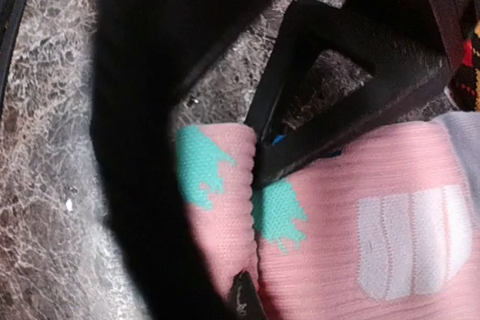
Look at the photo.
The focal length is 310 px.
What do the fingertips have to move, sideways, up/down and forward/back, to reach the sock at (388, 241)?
Your fingertips get to the sock at (388, 241) if you move the hand 6.2cm to the right, 0.6cm up and 0.9cm forward.
